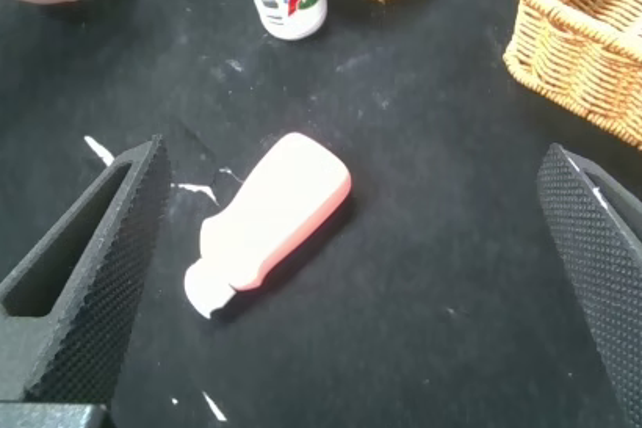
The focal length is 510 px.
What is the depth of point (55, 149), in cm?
38.6
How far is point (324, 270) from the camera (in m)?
0.297
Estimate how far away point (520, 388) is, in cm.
24.7
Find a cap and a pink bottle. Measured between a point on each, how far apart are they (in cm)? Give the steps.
Cap: at (210, 290), depth ≈ 28.5 cm
Pink bottle: at (296, 187), depth ≈ 29.6 cm
Offset in the image plane ≈ 7.5 cm
Depth offset = 29.6 - 28.5 = 1.1 cm
Total distance = sqrt(offset in the image plane^2 + depth offset^2) = sqrt(7.5^2 + 1.1^2) = 7.6 cm
